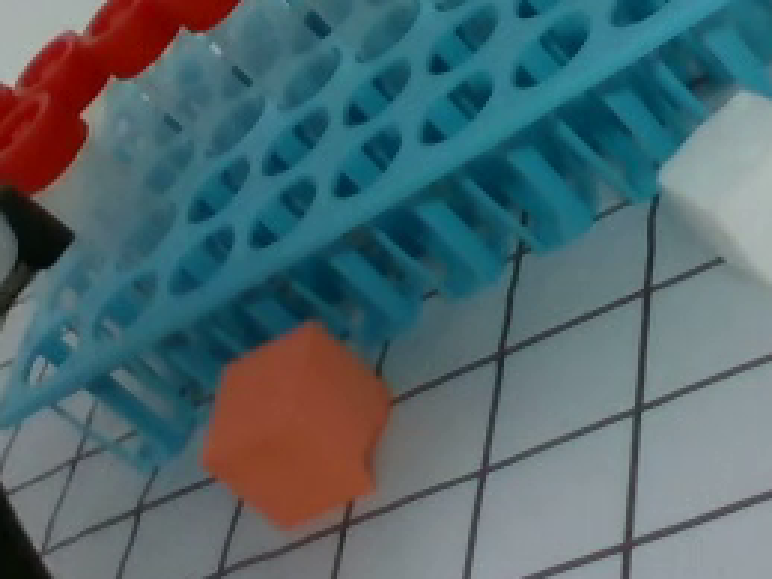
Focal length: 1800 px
Operator: How about the orange cube, does it exceed 3 centimetres across? Answer yes or no.
Robot: Yes.
Operator: Between the orange cube at (296,422) and the rack at (454,117), what's the distance? No need to be exact. Say it as you would aloud.
Robot: Nine centimetres.
Operator: At what distance from the camera does the orange cube appear? No need to be exact. Say it as you would aloud.
Robot: Forty-four centimetres.
